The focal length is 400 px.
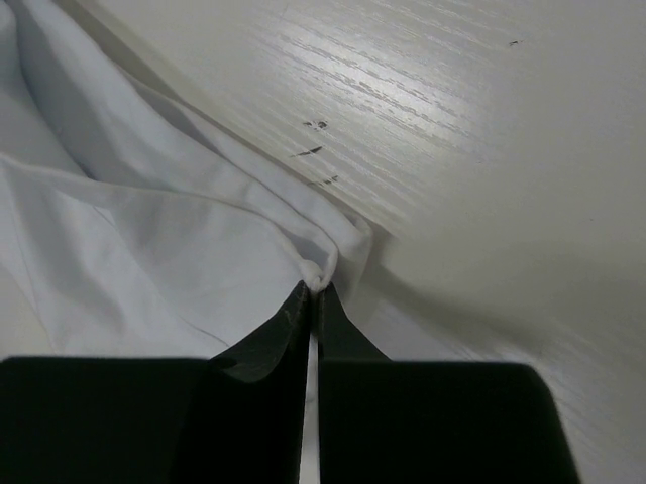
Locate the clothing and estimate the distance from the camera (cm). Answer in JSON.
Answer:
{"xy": [131, 252], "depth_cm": 20.4}

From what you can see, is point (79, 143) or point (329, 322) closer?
point (329, 322)

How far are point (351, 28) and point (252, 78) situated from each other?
0.158ft

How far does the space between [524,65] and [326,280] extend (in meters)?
0.097

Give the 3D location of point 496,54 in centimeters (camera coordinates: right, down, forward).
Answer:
(5.1, -5.7, 12.2)

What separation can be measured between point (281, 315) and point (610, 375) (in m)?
0.105

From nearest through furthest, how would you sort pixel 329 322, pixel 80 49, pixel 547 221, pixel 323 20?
pixel 329 322 → pixel 547 221 → pixel 323 20 → pixel 80 49

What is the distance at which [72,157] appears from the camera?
219 mm

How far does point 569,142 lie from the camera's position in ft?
0.384

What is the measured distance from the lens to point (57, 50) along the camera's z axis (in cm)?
20.8

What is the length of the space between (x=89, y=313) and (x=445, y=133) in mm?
229

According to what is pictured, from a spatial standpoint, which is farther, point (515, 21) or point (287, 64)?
point (287, 64)

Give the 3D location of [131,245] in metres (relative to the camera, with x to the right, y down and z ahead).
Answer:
(-0.103, 0.003, 0.202)

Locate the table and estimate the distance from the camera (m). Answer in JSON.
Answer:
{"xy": [485, 131], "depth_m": 0.128}

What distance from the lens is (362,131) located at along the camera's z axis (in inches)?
5.84

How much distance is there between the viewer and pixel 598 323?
0.122 metres

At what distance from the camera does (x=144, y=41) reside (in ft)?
0.635

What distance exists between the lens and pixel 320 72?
152 millimetres

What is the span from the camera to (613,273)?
118 mm
